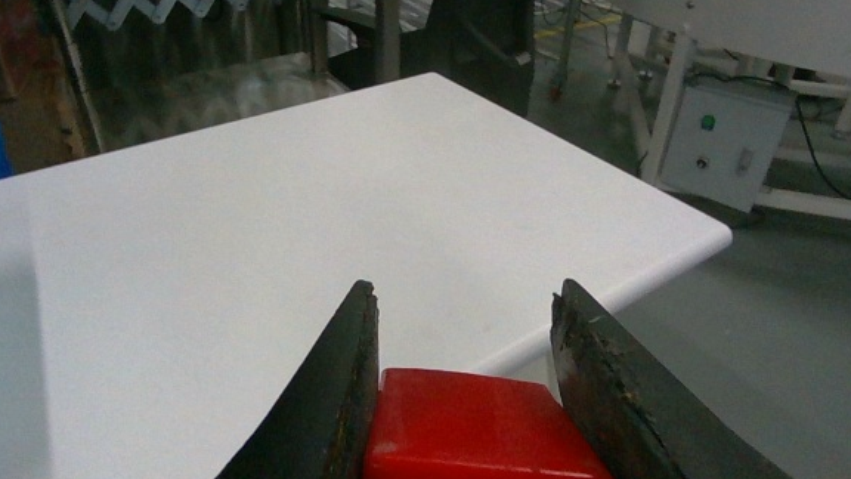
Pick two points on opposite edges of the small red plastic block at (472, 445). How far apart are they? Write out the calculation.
Real size ≈ 3.0 cm
Opposite edges: (368, 445), (588, 445)
Size in the image = 588 - 368 = 220 px
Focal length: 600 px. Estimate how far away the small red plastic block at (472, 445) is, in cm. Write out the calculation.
Distance from the camera = focal length × real size / size in the image = 600 × 3.0 / 220 = 8.2 cm
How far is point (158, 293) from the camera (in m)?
0.493
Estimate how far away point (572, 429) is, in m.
0.081
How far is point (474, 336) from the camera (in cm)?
45.4
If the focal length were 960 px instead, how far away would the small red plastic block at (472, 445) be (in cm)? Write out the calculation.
Distance from the camera = focal length × real size / size in the image = 960 × 3.0 / 220 = 13.1 cm
